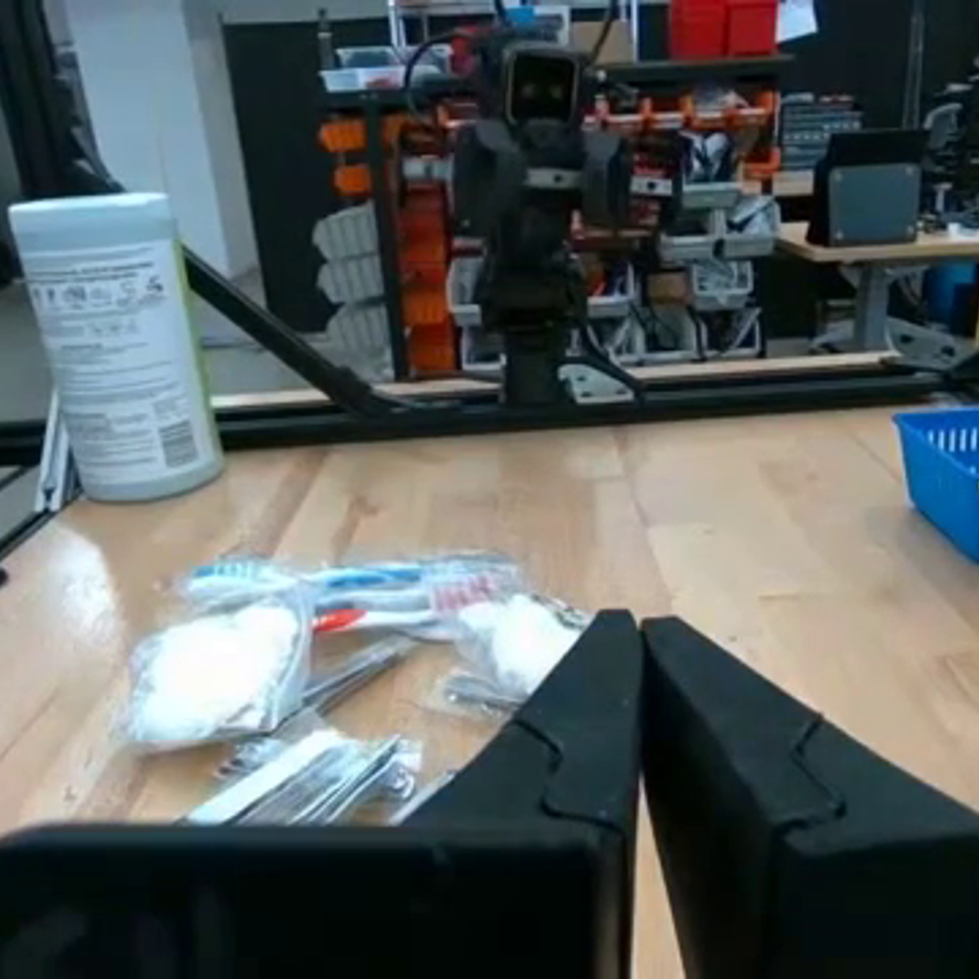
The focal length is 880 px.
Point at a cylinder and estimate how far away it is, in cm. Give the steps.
Position in the image: (96, 243)
Endpoints: (88, 196), (148, 498)
Apparent span = sqrt((148 - 88)^2 + (498 - 196)^2) = 308 px
True span ≈ 20.9 cm
Depth = focal length * true span / apparent span = 880 * 20.9 / 308 = 59.7 cm
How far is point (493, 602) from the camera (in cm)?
43.8
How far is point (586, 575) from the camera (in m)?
0.501
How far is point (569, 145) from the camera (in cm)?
55.3
